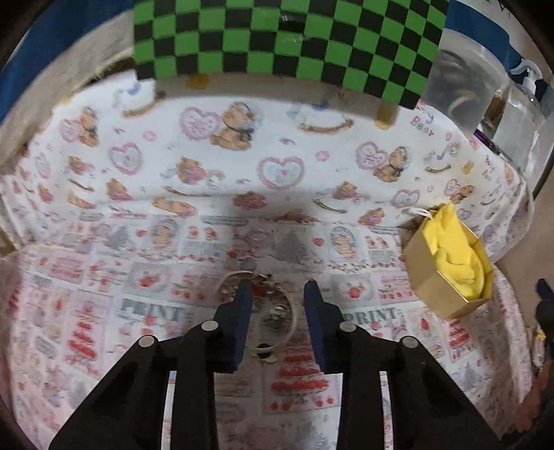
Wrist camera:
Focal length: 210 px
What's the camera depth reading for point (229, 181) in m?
0.165
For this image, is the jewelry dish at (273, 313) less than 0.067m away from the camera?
No.
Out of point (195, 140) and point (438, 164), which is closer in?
point (195, 140)
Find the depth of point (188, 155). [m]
0.144
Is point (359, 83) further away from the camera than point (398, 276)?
No.
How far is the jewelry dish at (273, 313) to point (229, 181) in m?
0.108
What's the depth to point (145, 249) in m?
0.169
